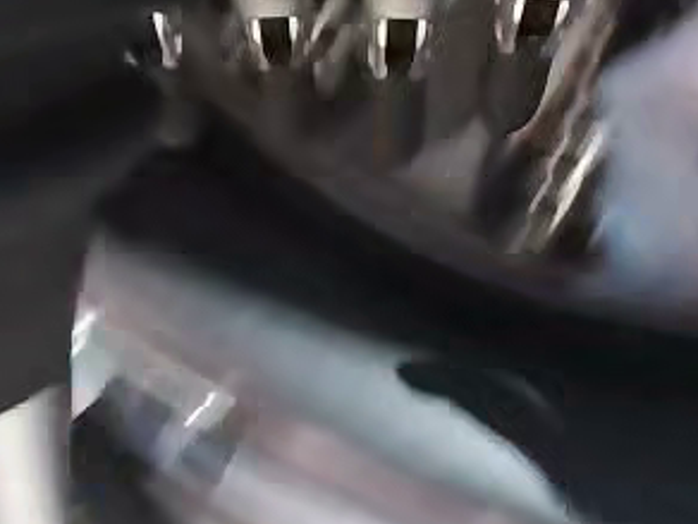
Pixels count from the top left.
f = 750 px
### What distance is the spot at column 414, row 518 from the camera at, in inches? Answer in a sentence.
Along the camera's viewing axis, the spot at column 414, row 518 is 5.9 inches out.

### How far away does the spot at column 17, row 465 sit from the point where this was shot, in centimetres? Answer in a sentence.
From where the picture was taken, the spot at column 17, row 465 is about 6.9 centimetres away.

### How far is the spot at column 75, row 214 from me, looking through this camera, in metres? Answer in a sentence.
The z-distance from the camera to the spot at column 75, row 214 is 0.061 metres.

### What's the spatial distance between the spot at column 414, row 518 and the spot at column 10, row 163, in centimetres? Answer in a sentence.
The actual distance between the spot at column 414, row 518 and the spot at column 10, row 163 is close to 11.7 centimetres.

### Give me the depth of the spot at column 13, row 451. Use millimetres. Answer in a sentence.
The distance between the lens and the spot at column 13, row 451 is 68 millimetres.

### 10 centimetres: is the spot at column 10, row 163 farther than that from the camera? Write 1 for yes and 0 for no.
0

